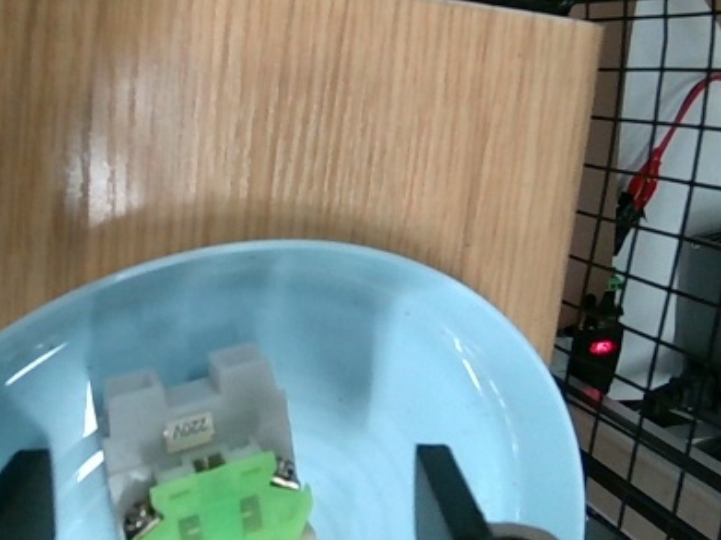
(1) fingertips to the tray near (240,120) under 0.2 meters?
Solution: yes
